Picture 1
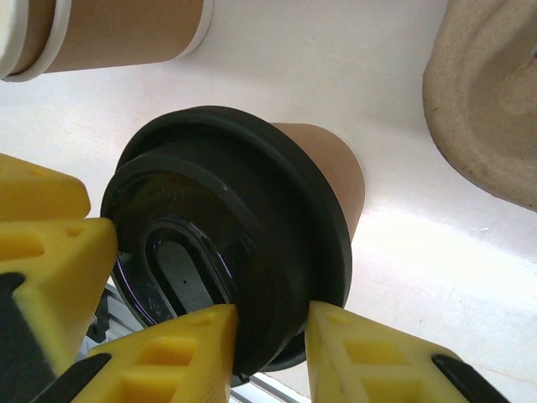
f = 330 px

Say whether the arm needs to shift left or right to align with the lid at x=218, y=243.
left
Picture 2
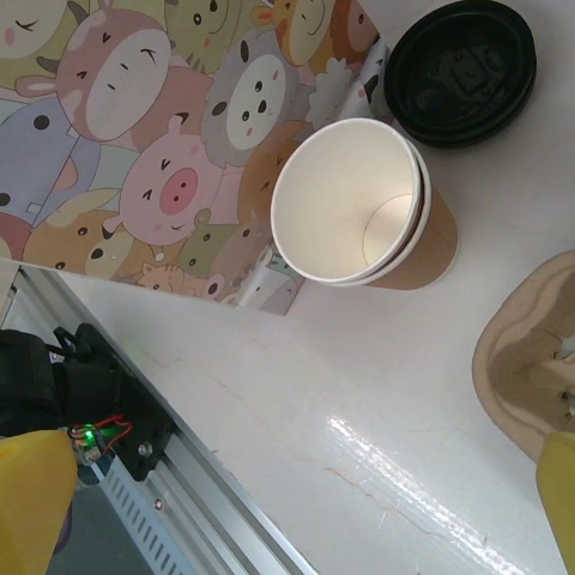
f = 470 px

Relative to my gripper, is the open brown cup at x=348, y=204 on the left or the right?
right
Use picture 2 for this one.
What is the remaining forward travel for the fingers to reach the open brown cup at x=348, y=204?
roughly 23.1 cm
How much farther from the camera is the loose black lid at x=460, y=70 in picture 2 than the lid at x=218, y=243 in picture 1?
22.2 cm
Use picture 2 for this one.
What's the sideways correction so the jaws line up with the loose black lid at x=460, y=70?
right by 10.1 cm
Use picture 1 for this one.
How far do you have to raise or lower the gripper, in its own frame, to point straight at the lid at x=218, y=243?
up by 2.5 cm
